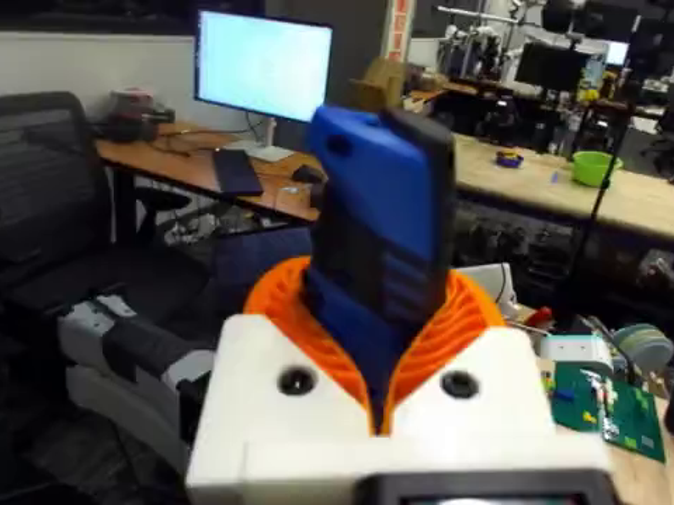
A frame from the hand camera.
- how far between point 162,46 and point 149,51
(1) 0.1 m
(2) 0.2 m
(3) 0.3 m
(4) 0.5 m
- 1
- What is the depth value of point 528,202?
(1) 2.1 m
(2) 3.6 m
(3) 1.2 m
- 1
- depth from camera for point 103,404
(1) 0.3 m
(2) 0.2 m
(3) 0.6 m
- 3
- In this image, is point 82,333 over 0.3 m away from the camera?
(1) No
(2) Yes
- 2
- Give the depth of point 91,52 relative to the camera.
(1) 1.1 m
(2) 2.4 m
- 2
